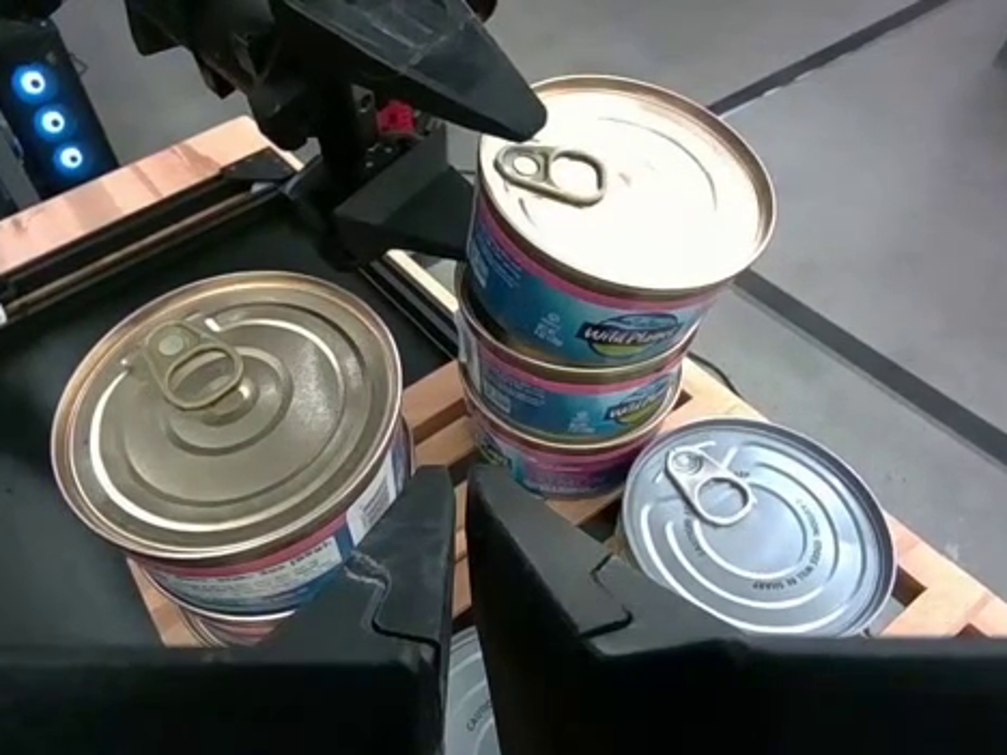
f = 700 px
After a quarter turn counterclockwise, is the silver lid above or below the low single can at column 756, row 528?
below
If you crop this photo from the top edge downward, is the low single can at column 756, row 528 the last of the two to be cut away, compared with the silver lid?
yes
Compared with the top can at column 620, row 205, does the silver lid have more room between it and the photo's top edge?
yes
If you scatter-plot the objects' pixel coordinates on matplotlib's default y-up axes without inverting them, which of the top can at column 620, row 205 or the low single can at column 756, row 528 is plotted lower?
the top can
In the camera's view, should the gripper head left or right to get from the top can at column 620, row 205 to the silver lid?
left
